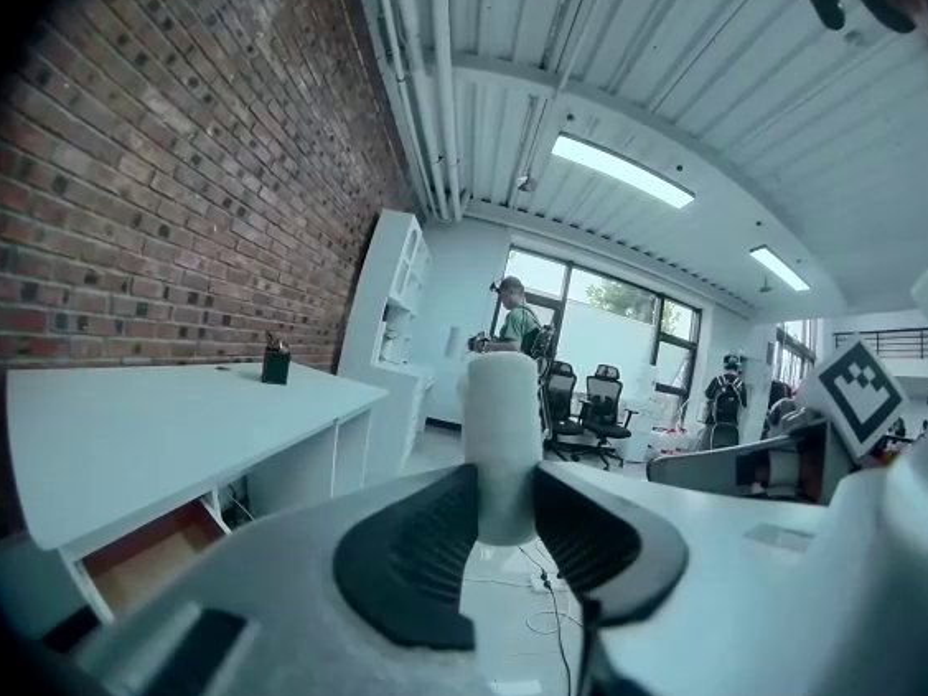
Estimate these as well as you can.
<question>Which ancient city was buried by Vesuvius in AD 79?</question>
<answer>Pompeii was buried when Mount Vesuvius erupted in AD 79.</answer>
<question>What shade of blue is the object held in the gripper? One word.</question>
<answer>White</answer>
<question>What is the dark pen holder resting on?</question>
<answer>The dark pen holder is on the white desk by the brick wall.</answer>
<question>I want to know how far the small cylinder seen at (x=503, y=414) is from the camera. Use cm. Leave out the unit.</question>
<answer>10.2</answer>
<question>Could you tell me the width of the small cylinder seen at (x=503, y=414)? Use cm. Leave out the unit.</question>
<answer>3.4</answer>
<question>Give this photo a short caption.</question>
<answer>Gripper holding a cylinder in an office</answer>
